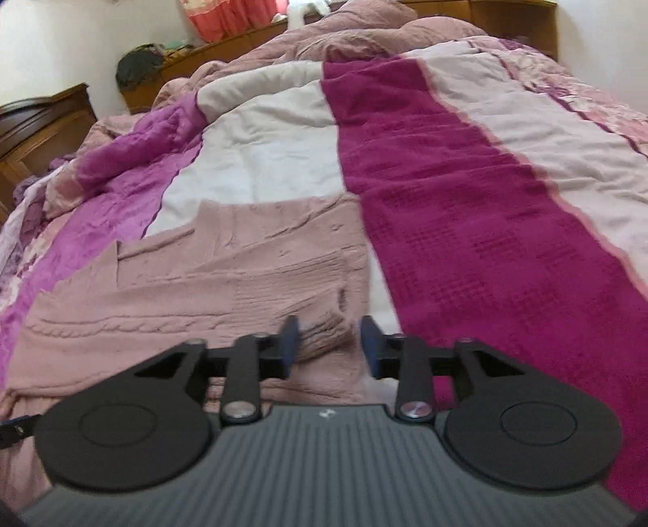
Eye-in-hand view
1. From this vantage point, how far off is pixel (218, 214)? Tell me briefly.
Roughly 0.304 m from the viewpoint.
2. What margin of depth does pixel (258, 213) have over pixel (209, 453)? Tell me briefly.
That's about 0.247 m.
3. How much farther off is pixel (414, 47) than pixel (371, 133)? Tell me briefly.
Roughly 0.228 m.
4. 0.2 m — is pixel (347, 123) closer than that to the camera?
no
